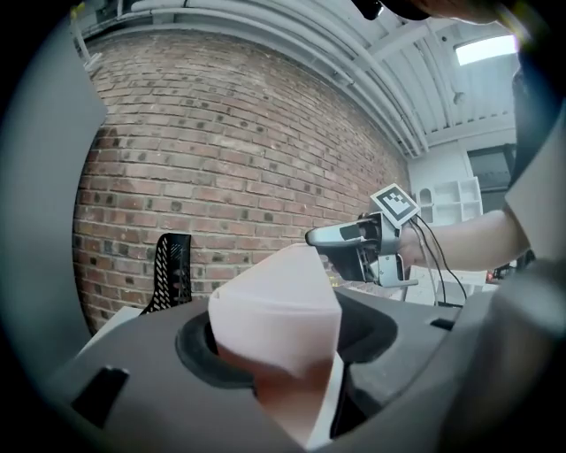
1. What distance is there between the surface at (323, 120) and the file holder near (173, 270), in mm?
roughly 1158 millimeters
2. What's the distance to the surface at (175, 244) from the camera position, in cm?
roughly 39.2 centimeters
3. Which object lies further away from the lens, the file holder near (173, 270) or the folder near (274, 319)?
the file holder
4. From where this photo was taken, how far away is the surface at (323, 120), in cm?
roughly 75.9 centimeters
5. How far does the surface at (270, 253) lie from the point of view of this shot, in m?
roughly 0.570 meters
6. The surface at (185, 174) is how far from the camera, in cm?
roughly 41.3 centimeters
